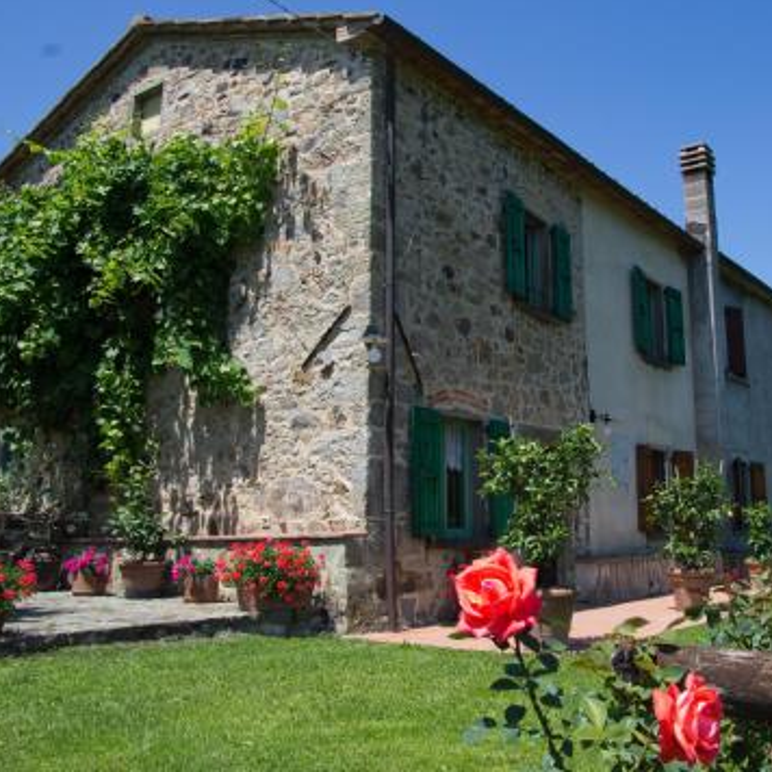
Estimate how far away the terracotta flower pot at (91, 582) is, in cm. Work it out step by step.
Endpoints: (70, 584), (107, 584)
Real span ≈ 38.1 cm
Apparent span = 107 − 70 = 37 px
Focal length ≈ 950 px
Depth = focal length × real span / apparent span = 950 × 38.1 / 37 = 978.2 cm
